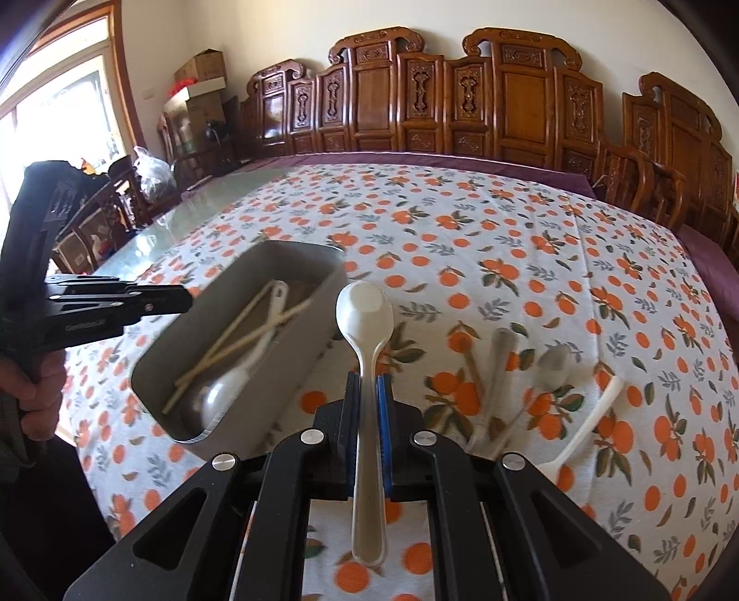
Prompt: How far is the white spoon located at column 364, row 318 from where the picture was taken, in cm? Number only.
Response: 13.8

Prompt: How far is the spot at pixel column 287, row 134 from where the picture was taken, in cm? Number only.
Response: 141.4

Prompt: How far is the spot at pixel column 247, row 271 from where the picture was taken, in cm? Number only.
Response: 28.5

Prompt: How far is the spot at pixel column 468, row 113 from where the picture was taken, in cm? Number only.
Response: 92.6

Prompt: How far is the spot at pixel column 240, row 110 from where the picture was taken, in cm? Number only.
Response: 147.5

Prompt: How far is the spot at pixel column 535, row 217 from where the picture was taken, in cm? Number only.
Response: 37.0

